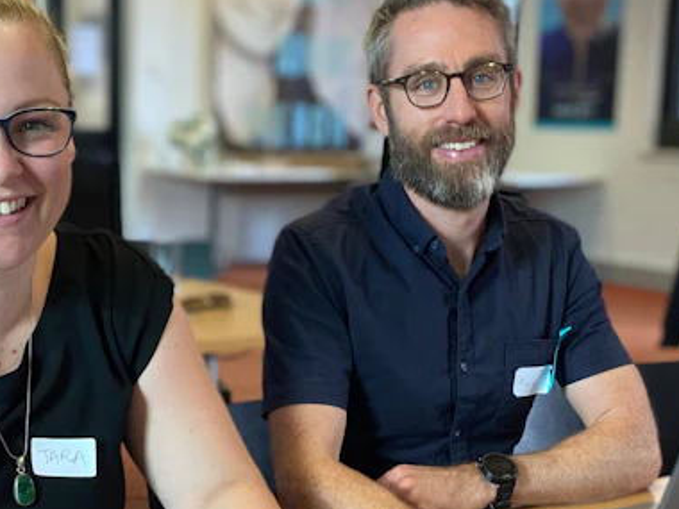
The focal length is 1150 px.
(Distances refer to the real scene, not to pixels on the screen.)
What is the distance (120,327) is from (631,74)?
269 inches

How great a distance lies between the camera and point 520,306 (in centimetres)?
182

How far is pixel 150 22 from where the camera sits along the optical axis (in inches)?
305

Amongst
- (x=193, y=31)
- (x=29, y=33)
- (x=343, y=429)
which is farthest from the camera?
(x=193, y=31)

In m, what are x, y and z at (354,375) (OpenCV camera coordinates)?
(0.02, 0.18, 1.75)

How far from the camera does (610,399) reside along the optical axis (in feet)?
6.00

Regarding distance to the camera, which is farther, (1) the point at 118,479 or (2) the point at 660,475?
(2) the point at 660,475

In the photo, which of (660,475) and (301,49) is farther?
(301,49)

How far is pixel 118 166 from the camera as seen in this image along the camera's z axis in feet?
8.89

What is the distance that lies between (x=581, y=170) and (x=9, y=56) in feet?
24.1

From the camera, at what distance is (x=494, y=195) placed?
6.16 feet

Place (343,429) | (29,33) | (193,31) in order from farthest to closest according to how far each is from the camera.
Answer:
(193,31)
(343,429)
(29,33)

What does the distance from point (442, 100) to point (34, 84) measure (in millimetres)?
734

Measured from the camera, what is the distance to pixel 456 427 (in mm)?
1773

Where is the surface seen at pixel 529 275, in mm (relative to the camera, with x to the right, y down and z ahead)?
(299, 34, 1848)

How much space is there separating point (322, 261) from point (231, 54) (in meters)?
6.55

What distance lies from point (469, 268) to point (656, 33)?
6.24 metres

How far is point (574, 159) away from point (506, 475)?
22.7ft

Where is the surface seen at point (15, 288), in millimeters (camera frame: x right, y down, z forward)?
(-377, 40, 1312)

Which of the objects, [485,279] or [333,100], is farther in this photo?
[333,100]

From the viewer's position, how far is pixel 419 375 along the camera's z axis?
68.8 inches

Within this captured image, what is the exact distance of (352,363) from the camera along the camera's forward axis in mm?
1738

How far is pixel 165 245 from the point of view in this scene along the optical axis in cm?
262
